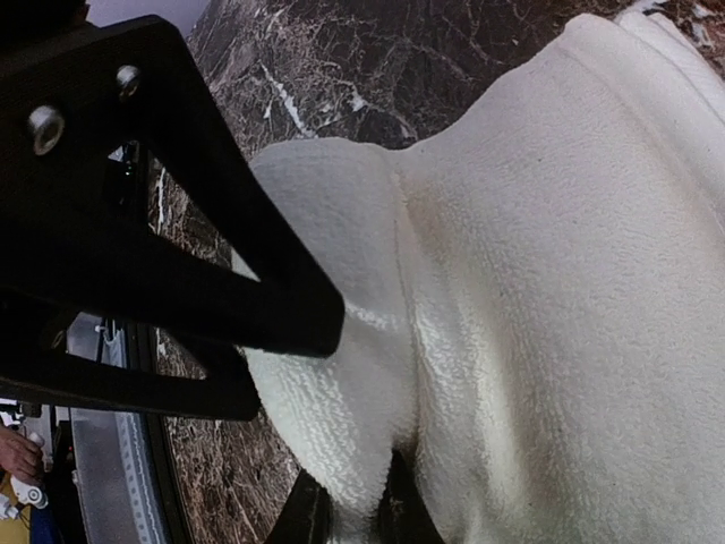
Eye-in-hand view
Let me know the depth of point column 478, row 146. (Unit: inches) Estimated at 4.0 inches.
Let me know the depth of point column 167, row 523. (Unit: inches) Estimated at 8.6 inches.
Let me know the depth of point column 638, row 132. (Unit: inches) Estimated at 2.8 inches.
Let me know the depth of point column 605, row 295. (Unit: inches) Estimated at 2.8 inches.
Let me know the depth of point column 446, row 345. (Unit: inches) Estimated at 3.6 inches.
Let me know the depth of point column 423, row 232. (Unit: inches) Estimated at 4.1 inches.
